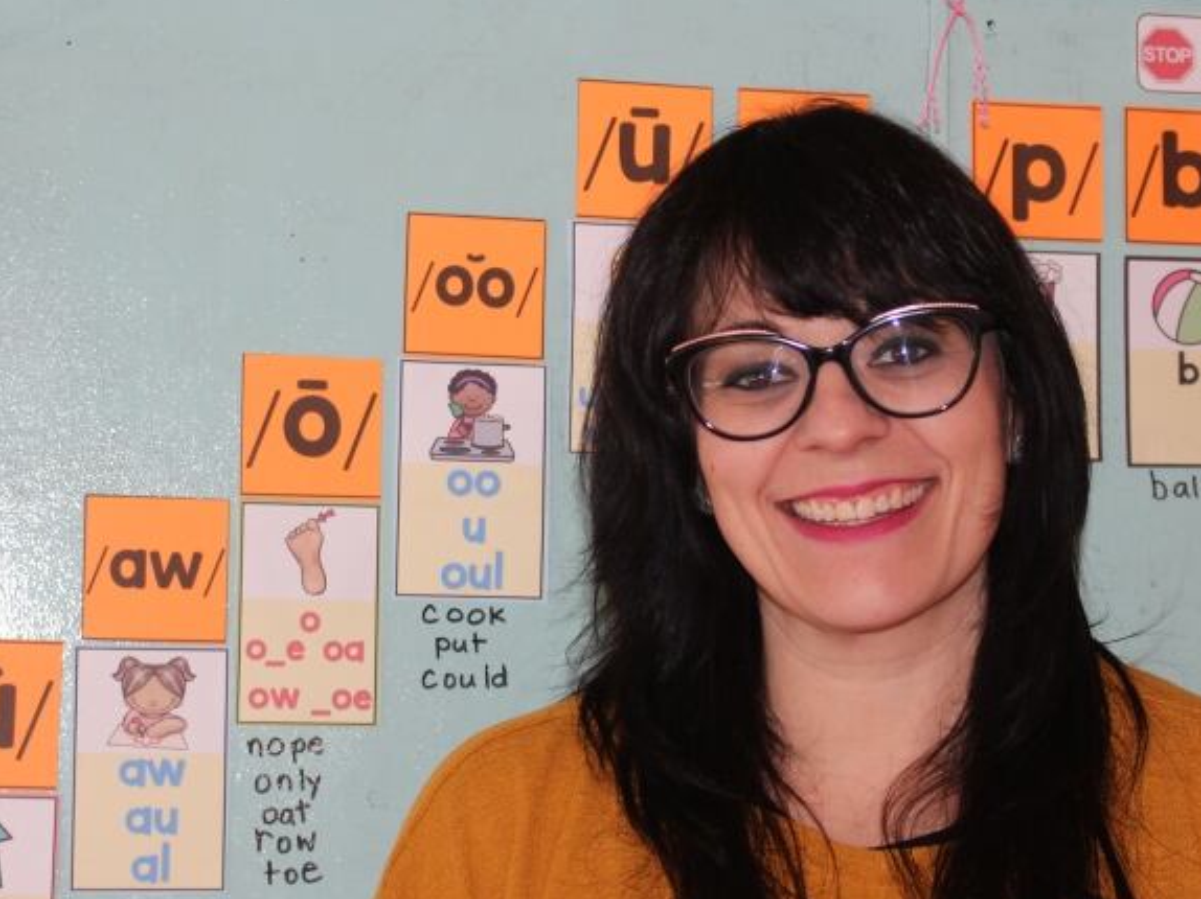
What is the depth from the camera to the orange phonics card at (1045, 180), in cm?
142.5
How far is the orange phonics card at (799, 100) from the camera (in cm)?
139.6
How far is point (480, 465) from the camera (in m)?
1.340
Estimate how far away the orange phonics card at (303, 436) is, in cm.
131.9
